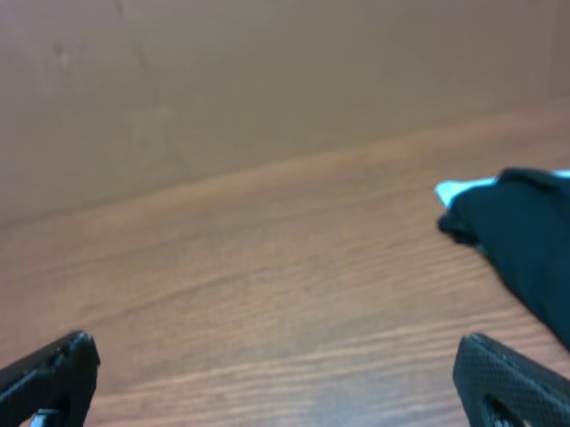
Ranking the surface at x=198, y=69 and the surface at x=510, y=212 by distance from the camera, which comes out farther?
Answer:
The surface at x=198, y=69.
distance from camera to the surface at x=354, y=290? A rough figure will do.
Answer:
About 39cm.
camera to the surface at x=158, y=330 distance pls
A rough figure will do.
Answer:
About 39cm.
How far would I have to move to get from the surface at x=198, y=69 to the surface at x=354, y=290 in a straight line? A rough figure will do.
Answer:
About 38cm.
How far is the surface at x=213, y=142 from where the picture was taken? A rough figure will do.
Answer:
About 62cm.
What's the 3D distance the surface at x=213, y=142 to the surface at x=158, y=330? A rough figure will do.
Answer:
About 33cm.
